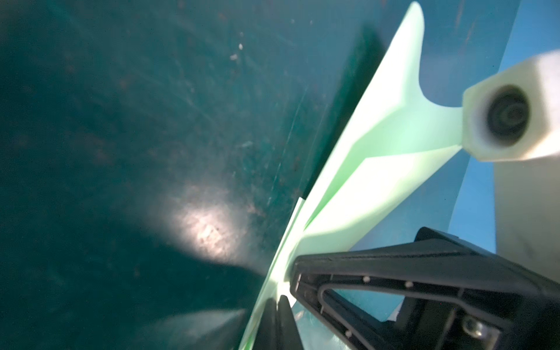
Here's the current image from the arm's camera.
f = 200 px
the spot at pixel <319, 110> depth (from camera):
85 millimetres
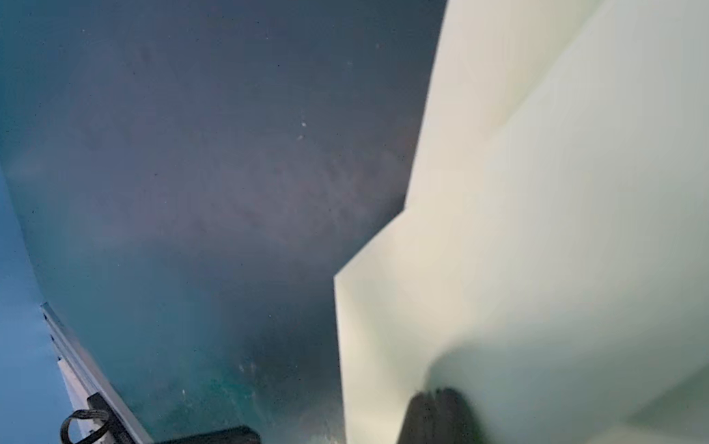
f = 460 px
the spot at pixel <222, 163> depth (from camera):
150 millimetres
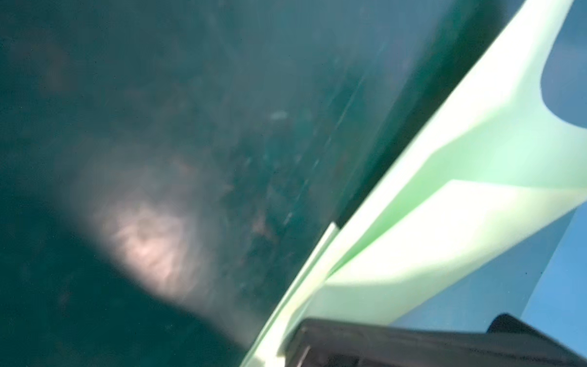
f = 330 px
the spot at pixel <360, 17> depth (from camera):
72 millimetres
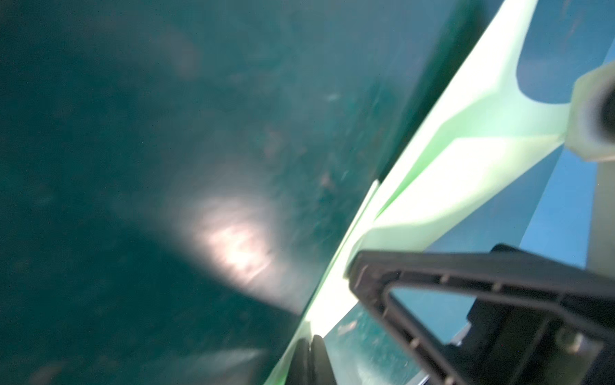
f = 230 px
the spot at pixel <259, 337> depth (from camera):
77 millimetres
